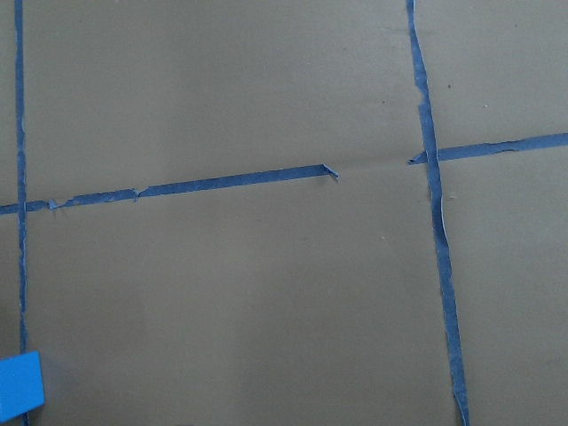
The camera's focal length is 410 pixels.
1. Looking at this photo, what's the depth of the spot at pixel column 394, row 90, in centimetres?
About 35.4 cm.
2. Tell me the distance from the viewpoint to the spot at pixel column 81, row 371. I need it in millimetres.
About 383 mm.
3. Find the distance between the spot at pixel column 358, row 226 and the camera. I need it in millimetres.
About 348 mm.
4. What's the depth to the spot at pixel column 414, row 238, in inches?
About 13.3 in.
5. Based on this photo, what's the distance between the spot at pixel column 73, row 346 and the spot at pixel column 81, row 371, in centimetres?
About 2.4 cm.
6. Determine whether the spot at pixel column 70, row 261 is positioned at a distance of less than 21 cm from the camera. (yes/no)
No.
